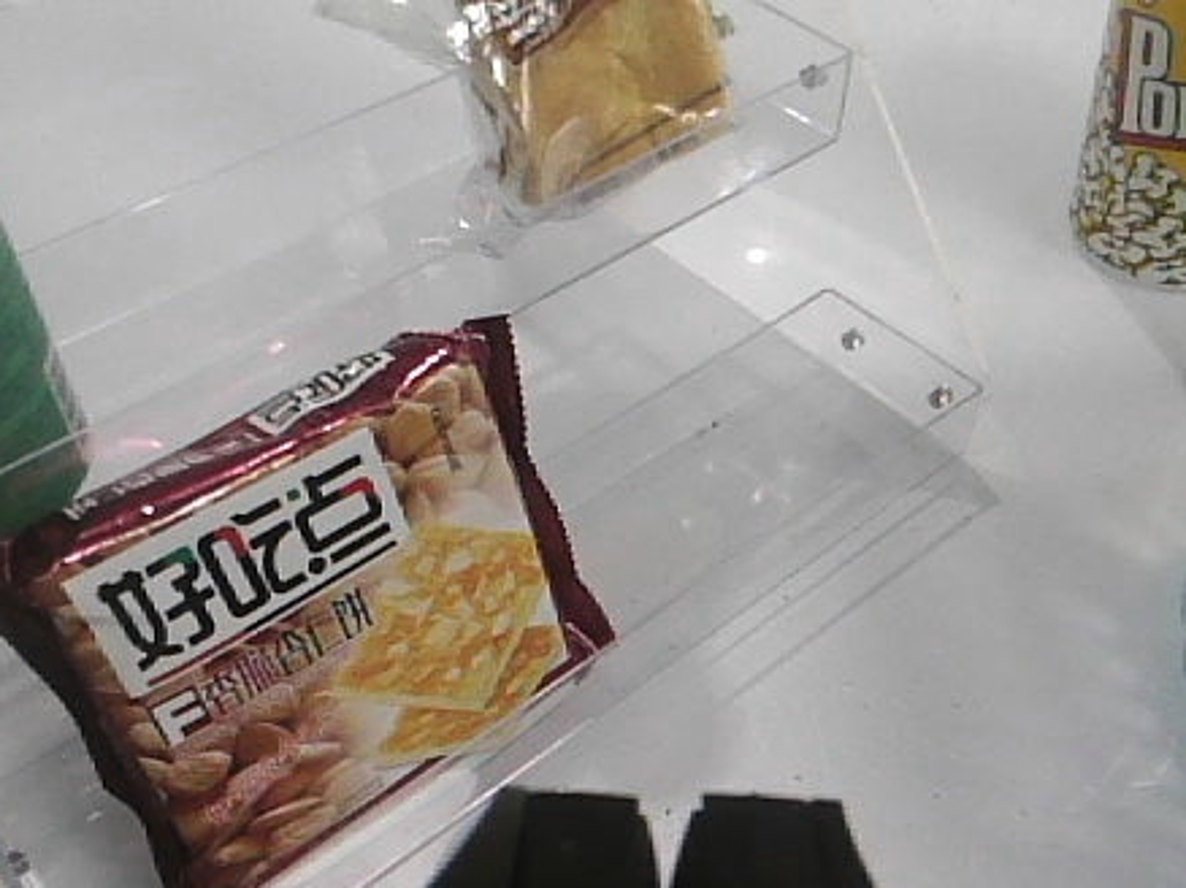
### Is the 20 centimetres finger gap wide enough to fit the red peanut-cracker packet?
Yes.

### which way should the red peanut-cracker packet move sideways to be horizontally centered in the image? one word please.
Right.

